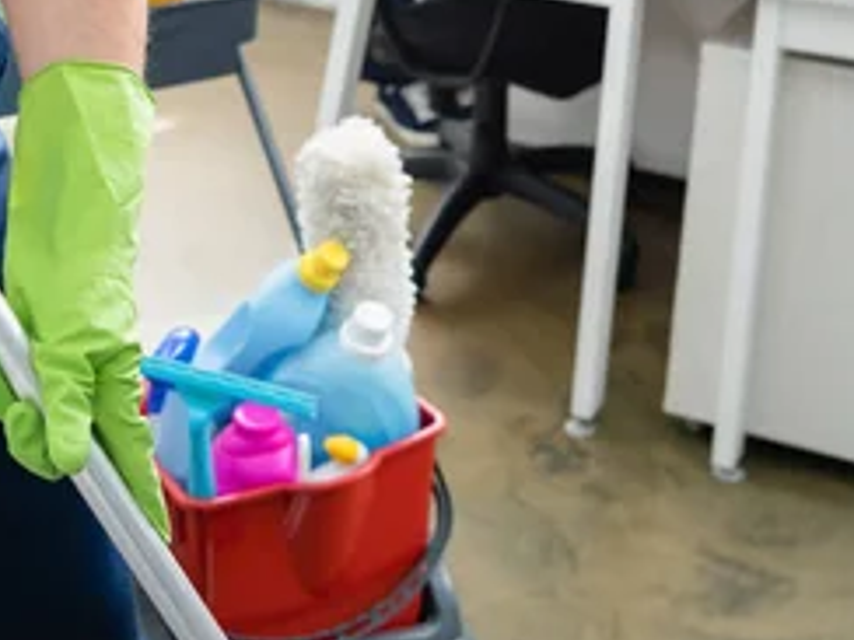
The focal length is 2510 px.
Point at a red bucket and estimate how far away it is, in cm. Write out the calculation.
Position in the image: (313, 554)
Edge pixels: (204, 599), (432, 501)
Size in pixels = sqrt((432 - 204)^2 + (599 - 501)^2) = 248 px
Physical size ≈ 24.2 cm
Distance from the camera = focal length * physical size / size in pixels = 2510 * 24.2 / 248 = 244.9 cm
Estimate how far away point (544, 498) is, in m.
3.02
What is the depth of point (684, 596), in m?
2.85
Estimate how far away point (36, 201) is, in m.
1.91
